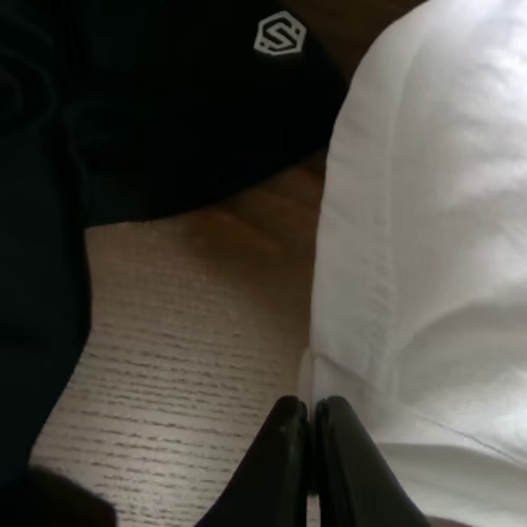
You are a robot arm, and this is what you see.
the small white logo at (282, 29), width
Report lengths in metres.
roughly 0.016 meters
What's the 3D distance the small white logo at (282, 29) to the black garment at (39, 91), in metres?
roughly 0.085 meters
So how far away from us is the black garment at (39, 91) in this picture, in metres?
roughly 0.164 meters
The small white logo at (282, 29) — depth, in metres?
roughly 0.190 meters
